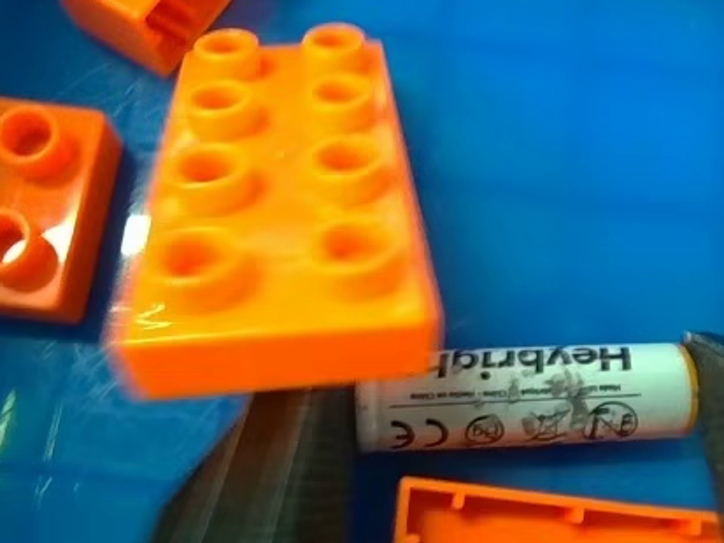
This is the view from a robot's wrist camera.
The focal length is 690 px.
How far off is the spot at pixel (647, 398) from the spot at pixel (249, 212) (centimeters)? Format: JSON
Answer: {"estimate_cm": 6.1}
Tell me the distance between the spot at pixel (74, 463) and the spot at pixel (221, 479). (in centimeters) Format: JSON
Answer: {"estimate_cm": 4.1}
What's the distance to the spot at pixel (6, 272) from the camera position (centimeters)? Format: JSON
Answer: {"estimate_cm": 9.6}
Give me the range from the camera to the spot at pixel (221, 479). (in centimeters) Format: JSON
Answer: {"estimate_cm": 7.2}
